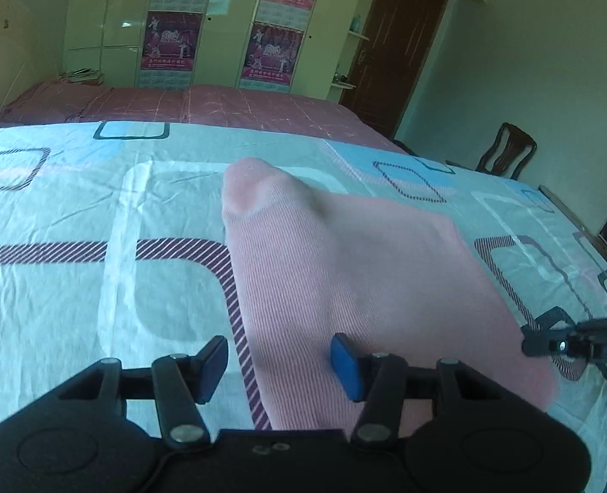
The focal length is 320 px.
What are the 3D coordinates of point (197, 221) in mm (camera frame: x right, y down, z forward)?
(-91, -22, 262)

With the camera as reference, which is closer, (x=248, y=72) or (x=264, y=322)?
(x=264, y=322)

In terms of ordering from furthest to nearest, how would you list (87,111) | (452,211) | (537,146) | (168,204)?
(537,146), (87,111), (452,211), (168,204)

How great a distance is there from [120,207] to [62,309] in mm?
118

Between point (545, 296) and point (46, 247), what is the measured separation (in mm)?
585

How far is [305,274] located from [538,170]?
263.3 cm

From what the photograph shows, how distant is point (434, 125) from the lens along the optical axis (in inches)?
117.88

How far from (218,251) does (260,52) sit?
2.303m

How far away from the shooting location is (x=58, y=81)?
1.235m

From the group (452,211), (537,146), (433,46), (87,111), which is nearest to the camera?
(452,211)

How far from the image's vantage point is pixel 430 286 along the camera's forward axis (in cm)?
22.1

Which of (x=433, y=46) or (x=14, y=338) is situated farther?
(x=433, y=46)

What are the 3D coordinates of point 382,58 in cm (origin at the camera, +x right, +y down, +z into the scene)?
(82.4, -192.4, 275.1)

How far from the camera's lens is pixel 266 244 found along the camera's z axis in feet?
0.655

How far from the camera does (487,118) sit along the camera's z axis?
236.1 centimetres

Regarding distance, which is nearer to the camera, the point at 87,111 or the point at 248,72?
the point at 87,111

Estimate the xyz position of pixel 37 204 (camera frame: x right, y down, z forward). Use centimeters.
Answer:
(-24.4, -4.4, 21.5)

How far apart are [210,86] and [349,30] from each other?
1335mm

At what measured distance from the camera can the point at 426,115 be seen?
3093 millimetres

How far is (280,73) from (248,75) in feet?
0.826

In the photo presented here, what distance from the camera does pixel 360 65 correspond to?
108.25 inches

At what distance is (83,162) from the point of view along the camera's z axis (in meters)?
0.285

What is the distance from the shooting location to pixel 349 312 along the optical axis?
0.571 ft
